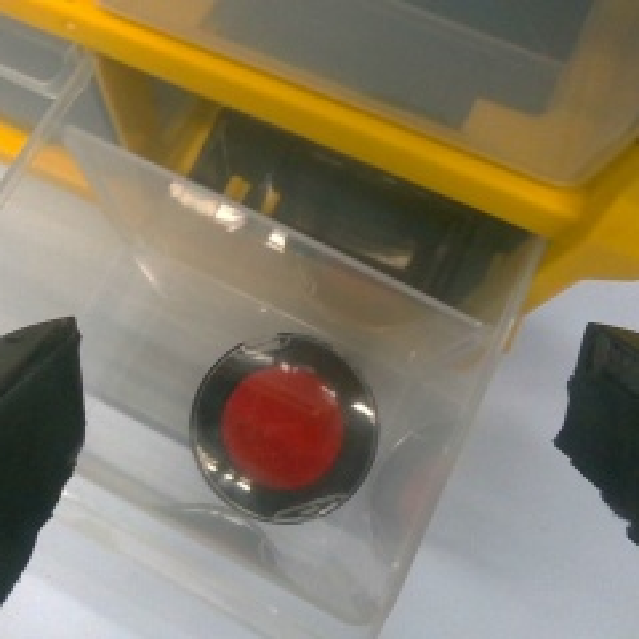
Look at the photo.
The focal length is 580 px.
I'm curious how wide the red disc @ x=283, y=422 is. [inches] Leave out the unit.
1.5
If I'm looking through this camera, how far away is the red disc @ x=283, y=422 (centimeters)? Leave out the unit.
19.0
